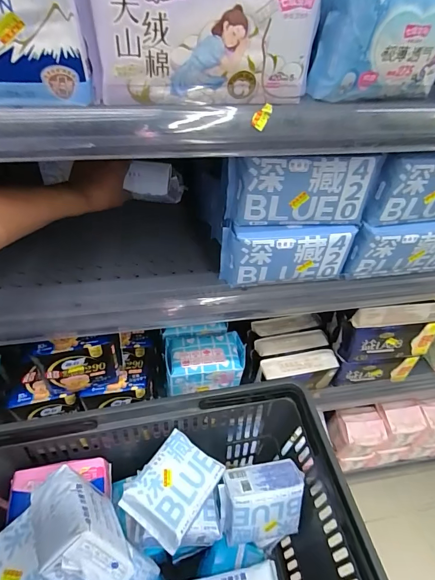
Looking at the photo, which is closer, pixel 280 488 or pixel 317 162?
pixel 317 162

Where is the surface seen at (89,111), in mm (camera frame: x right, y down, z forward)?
(-106, -149, 286)

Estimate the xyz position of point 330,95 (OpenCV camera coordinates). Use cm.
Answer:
(10.2, -17.7, 31.4)

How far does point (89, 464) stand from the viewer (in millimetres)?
508

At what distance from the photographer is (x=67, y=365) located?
54.9cm

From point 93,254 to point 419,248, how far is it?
1.466ft

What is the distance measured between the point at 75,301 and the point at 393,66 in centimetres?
41.8

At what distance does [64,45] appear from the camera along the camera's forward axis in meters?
0.250

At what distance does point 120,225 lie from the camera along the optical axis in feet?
1.870

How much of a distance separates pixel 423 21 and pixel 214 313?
14.30 inches

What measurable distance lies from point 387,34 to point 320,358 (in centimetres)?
53.7

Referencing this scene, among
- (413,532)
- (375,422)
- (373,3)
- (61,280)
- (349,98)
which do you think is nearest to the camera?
(373,3)

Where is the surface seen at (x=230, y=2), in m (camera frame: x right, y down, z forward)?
(0.009, -0.208, 0.245)

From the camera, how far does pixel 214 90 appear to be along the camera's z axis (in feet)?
0.960

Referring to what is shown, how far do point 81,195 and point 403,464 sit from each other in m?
1.042

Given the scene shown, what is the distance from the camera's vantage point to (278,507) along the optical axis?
0.509 metres

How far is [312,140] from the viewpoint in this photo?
12.71 inches

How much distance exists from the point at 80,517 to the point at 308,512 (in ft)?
1.033

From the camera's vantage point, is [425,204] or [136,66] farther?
[425,204]

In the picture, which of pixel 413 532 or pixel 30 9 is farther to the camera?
pixel 413 532

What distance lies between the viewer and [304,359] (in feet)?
2.264

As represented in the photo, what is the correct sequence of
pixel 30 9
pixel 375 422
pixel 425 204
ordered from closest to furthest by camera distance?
pixel 30 9 < pixel 425 204 < pixel 375 422

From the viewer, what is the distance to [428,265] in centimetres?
50.5
